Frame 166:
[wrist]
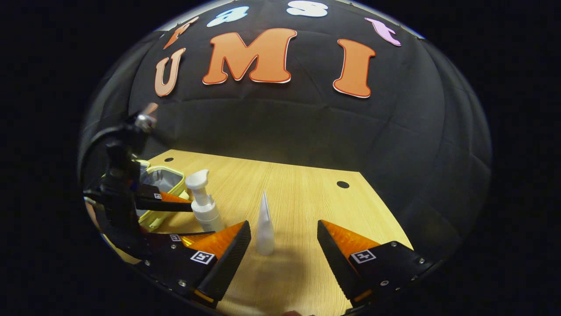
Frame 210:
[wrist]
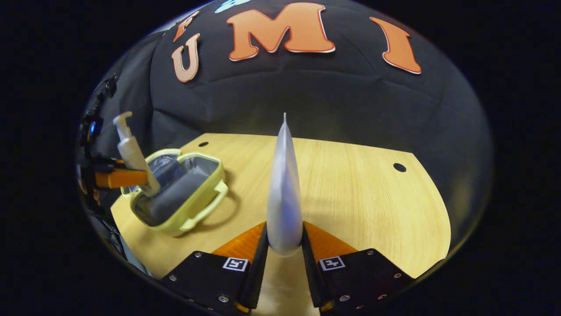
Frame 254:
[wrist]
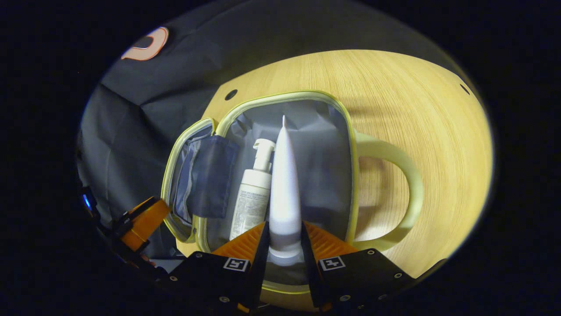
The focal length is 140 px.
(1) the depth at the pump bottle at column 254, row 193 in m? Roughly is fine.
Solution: I'd estimate 0.18 m.
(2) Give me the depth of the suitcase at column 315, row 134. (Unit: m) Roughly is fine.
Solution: It's 0.20 m away.
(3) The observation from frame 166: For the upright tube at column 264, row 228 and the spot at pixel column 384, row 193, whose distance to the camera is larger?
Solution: The spot at pixel column 384, row 193 is further.
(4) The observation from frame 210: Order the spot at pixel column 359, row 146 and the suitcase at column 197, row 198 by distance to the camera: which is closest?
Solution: the suitcase at column 197, row 198
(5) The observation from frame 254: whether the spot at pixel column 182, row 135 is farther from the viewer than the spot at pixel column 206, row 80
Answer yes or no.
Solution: No.
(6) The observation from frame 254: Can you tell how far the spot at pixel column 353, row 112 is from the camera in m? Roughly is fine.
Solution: That's 0.19 m.
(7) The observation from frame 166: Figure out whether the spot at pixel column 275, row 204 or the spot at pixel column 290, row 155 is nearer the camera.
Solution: The spot at pixel column 275, row 204 is closest.
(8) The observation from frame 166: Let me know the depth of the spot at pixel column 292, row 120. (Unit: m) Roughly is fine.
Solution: 0.49 m from the camera.
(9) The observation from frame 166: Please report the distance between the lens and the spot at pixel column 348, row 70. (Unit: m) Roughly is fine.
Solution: Roughly 0.36 m.
